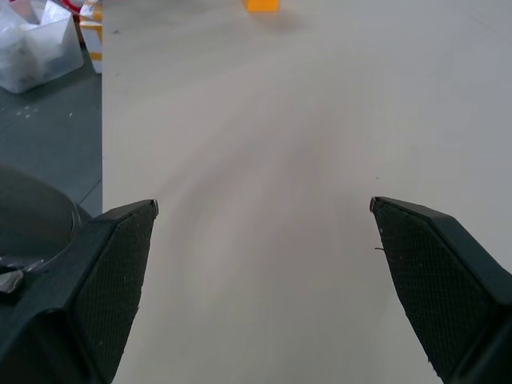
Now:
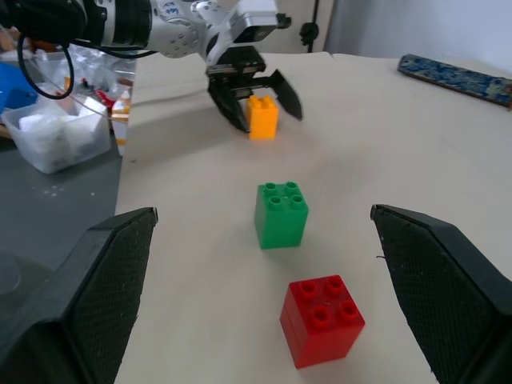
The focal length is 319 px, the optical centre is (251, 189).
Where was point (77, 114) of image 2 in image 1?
[38, 22]
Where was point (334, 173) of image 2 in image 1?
[348, 48]
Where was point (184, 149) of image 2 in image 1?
[172, 21]
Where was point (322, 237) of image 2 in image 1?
[341, 109]
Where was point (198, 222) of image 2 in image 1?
[197, 94]
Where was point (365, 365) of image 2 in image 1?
hidden
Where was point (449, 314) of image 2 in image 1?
on the gripper
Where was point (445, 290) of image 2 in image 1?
on the gripper
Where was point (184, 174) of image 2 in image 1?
[175, 46]
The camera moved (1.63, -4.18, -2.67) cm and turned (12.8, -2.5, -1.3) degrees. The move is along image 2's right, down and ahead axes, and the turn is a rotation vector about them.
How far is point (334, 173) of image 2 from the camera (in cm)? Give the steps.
In image 1: (348, 48)
Lens distortion: small
With the camera's turn undone = (348, 48) rotated by (-12.8, 2.5, 1.3) degrees = (359, 128)
Disparity in y = 128 − 173 = -45 px
Pixels from centre = 128 − 189 = -61 px
Depth = (focal length × move down − pixels from centre × move ahead) / disparity = (319 × (-4.18) − (-61) × (-2.67)) / (-45) = (-1333.42 − 162.87) / (-45) = -1496.29 / (-45) = 33.3 cm
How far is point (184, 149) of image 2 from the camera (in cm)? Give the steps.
In image 1: (172, 21)
Lens distortion: small
With the camera's turn undone = (172, 21) rotated by (-12.8, 2.5, 1.3) degrees = (195, 103)
Disparity in y = 103 − 149 = -46 px
Pixels from centre = 103 − 189 = -86 px
Depth = (focal length × move down − pixels from centre × move ahead) / disparity = (319 × (-4.18) − (-86) × (-2.67)) / (-46) = (-1333.42 − 229.62) / (-46) = -1563.04 / (-46) = 34.0 cm
